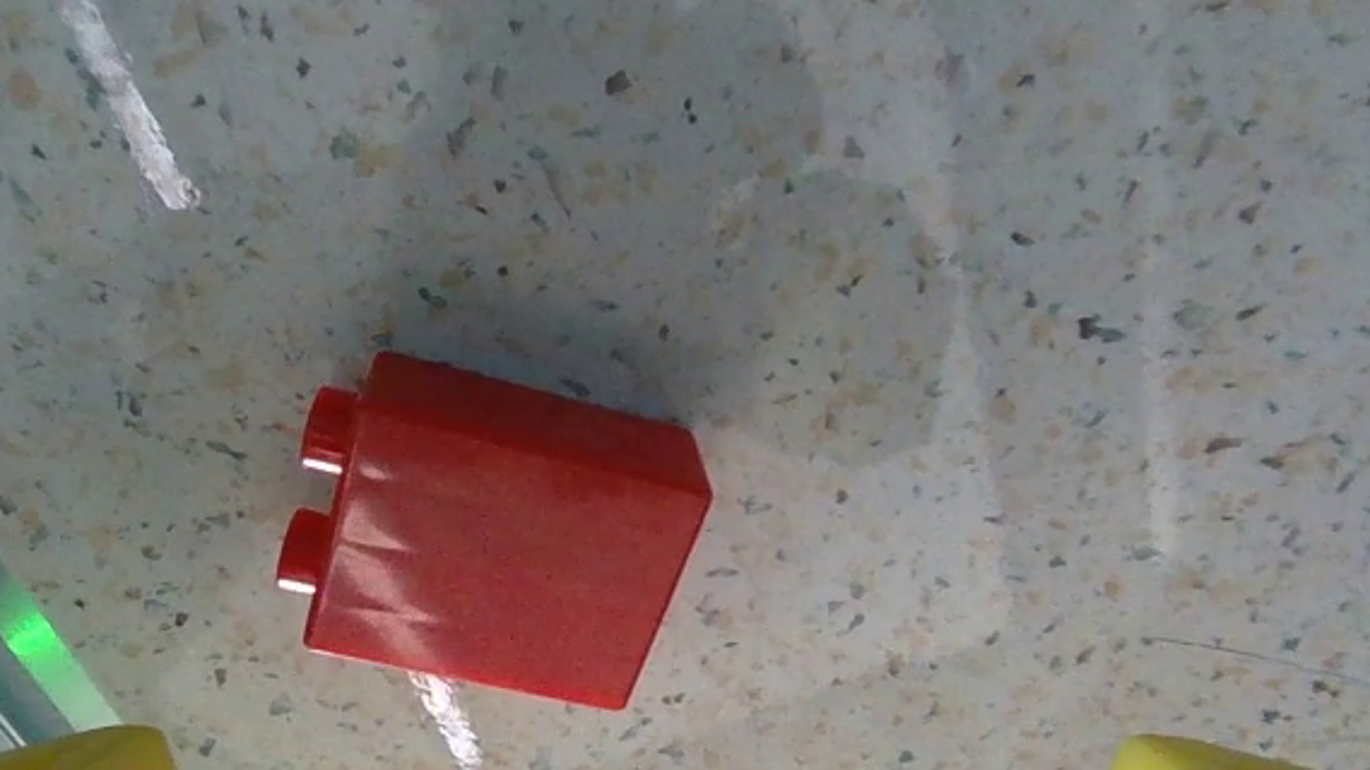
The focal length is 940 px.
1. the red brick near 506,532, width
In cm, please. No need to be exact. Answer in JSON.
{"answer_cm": 4}
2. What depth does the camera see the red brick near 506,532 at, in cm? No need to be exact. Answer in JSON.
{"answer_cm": 10}
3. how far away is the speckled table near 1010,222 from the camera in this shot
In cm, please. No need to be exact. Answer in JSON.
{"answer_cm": 10}
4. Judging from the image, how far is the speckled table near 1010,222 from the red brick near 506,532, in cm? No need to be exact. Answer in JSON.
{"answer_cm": 7}
